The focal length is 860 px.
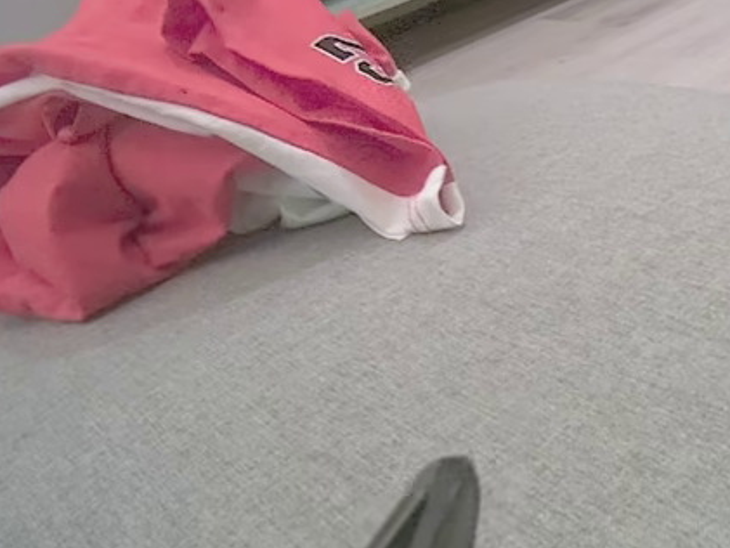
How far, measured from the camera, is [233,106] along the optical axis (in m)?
0.344

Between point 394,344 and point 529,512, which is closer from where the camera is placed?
point 529,512

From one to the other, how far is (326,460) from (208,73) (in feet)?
0.625

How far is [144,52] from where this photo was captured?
1.206 ft

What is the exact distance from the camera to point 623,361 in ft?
0.693

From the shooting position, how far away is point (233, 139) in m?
0.343

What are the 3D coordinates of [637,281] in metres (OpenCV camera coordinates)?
(0.077, 0.001, 0.244)

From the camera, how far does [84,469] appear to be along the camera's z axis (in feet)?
0.911

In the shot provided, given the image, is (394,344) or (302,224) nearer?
(394,344)

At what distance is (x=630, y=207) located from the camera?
0.960 feet

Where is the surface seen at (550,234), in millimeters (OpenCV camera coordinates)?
(62, -14, 294)

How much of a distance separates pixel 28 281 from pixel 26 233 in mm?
24

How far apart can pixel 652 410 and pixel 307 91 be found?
0.684ft

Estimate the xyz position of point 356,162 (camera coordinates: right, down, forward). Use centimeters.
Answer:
(-0.2, -4.1, 34.8)

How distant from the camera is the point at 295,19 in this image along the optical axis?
399 millimetres

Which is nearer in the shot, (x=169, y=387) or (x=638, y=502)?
(x=638, y=502)

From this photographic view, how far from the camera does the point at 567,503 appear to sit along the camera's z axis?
0.175 meters

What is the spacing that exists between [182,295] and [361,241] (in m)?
0.072

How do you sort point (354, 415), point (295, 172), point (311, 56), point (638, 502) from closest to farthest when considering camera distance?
point (638, 502)
point (354, 415)
point (295, 172)
point (311, 56)

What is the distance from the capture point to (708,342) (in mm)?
204

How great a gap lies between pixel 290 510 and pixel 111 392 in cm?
11.6

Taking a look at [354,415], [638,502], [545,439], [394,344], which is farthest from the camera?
[394,344]
